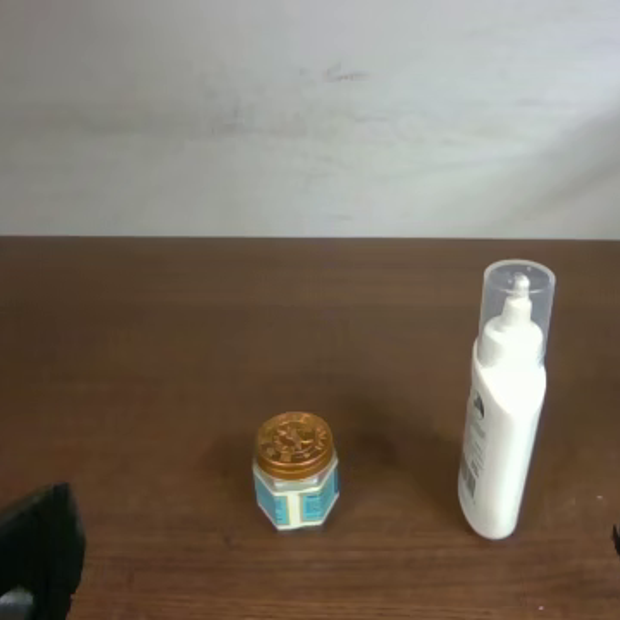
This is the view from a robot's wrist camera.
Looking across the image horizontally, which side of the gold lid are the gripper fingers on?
Right
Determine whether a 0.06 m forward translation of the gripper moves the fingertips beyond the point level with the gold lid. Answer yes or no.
No
